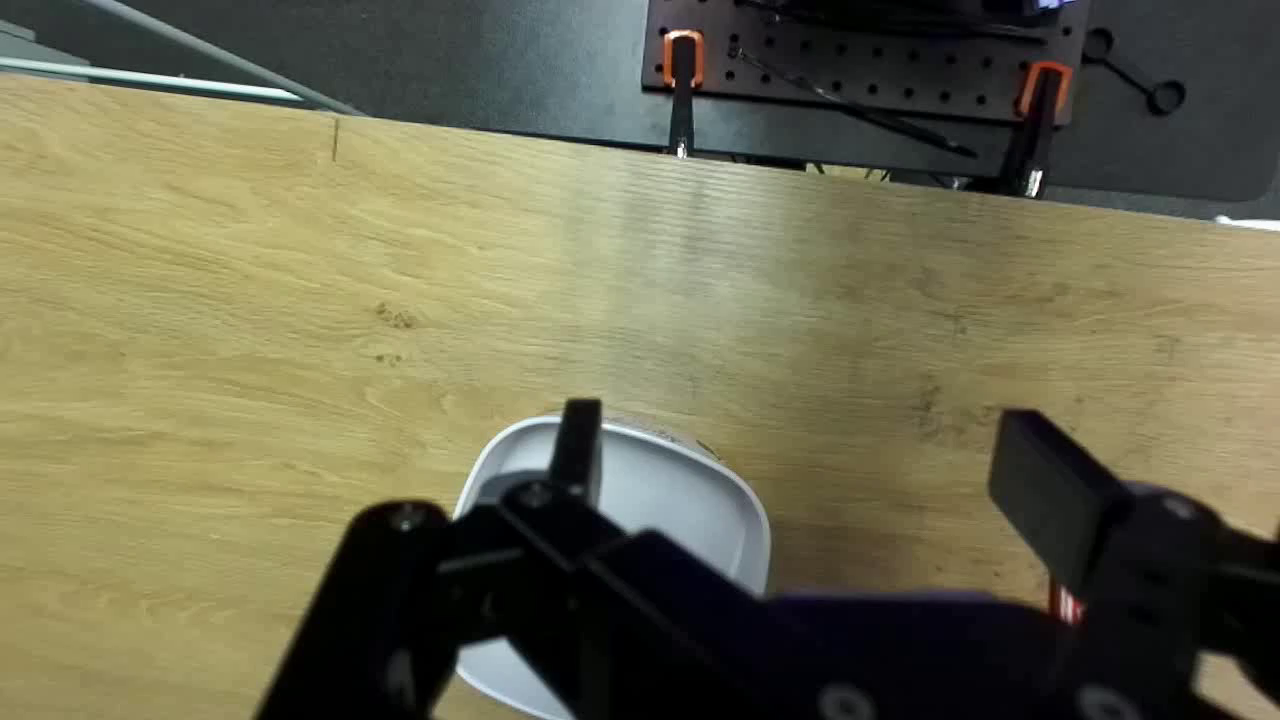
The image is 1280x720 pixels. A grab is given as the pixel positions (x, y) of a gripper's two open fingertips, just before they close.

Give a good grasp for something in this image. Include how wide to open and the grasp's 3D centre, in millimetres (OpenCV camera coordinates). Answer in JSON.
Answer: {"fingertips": [[686, 496], [769, 442]], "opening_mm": 57, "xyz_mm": [47, 61, 416]}

